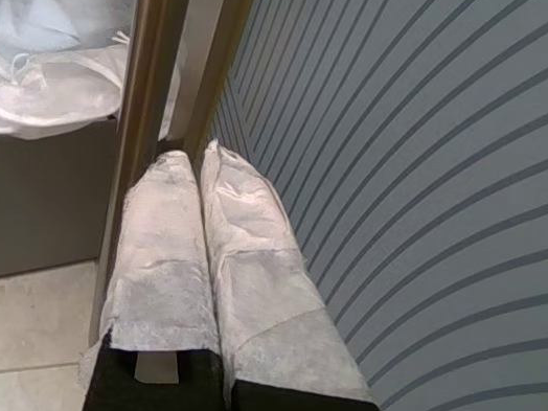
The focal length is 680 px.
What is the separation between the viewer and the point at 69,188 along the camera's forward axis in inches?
25.06

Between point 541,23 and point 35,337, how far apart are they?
2.146ft

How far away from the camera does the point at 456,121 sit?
0.852 feet

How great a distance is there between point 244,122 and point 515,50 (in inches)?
8.75

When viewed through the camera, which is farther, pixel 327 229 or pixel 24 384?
pixel 24 384

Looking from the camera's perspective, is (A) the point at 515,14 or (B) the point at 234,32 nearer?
(A) the point at 515,14

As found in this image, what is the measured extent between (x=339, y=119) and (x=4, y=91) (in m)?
0.304

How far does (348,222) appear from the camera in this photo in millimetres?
333

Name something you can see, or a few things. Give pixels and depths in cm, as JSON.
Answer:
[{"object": "sliding door", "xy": [515, 132], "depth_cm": 23.6}]

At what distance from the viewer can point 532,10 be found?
0.731ft

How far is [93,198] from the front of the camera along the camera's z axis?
2.197 feet

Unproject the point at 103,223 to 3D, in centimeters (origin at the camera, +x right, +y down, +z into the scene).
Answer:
(-18.9, 1.9, 72.1)

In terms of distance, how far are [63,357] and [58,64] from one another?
14.49 inches

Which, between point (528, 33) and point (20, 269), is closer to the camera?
point (528, 33)

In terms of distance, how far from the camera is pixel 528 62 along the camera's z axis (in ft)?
0.744

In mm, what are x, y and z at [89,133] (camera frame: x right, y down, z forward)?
(-159, -62, 560)

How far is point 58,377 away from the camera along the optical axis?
2.355 feet

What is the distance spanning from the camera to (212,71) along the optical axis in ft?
1.447
